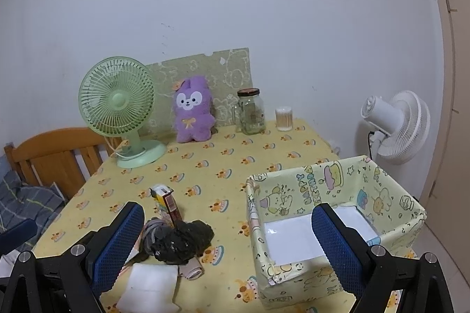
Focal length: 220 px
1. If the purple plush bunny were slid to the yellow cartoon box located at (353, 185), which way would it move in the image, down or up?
Down
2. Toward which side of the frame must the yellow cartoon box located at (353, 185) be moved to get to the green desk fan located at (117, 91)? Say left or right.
Left
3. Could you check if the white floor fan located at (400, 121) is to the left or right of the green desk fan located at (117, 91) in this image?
Right
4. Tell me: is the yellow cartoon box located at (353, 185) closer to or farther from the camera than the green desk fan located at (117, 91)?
Closer
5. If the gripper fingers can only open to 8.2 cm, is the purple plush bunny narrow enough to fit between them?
No
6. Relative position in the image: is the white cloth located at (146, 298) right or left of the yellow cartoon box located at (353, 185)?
Left
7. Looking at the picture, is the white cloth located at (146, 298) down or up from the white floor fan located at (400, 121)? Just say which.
Down
